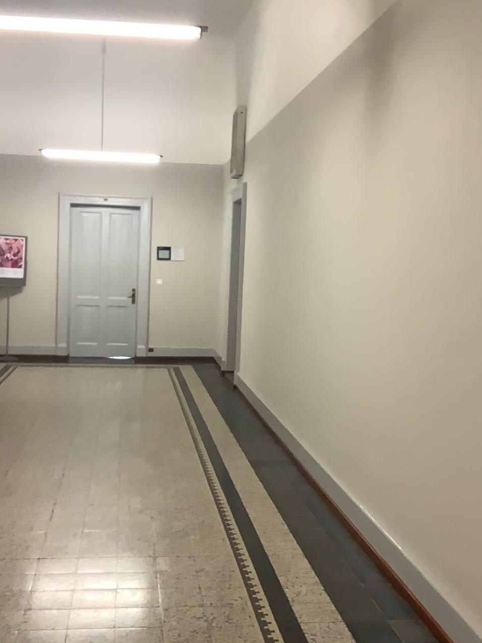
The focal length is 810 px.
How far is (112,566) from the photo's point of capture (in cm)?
407

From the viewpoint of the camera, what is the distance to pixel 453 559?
11.3 feet

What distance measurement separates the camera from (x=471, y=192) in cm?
334

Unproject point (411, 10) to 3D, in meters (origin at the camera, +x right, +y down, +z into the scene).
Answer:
(0.86, -1.58, 4.07)

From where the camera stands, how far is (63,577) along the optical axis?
3897 millimetres

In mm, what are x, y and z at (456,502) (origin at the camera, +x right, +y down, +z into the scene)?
(896, 751, 3405)

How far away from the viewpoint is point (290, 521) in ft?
16.2

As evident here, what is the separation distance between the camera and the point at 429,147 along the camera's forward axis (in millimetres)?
3811

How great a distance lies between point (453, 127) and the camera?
11.6 ft

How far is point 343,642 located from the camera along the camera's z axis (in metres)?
3.37

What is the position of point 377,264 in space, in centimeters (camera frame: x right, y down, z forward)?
(77, -32, 457)

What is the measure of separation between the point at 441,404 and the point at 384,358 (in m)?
0.82

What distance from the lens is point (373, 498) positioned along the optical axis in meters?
4.55

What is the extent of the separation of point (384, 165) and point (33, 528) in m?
2.82
